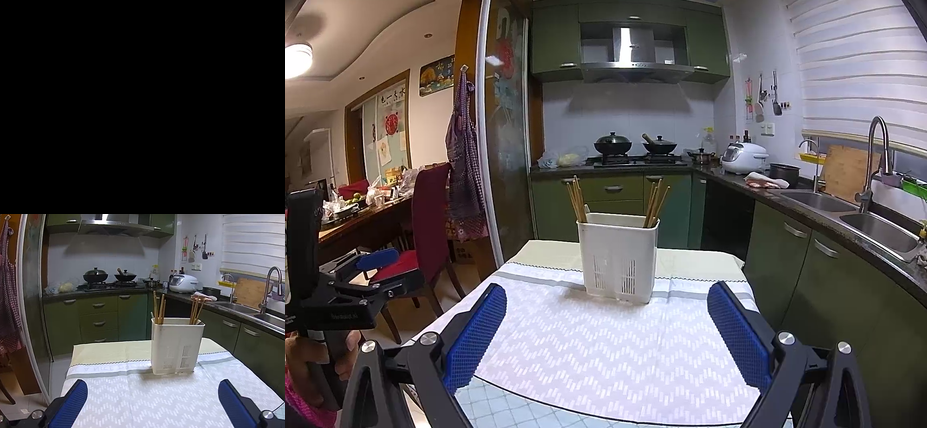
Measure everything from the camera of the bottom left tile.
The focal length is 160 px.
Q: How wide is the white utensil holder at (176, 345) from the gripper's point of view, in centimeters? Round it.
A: 14 centimeters.
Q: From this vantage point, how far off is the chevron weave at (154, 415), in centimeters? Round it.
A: 32 centimeters.
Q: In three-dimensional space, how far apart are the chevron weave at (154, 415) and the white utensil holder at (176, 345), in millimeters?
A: 196 millimeters.
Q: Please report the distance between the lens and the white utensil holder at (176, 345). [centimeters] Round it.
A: 43 centimeters.
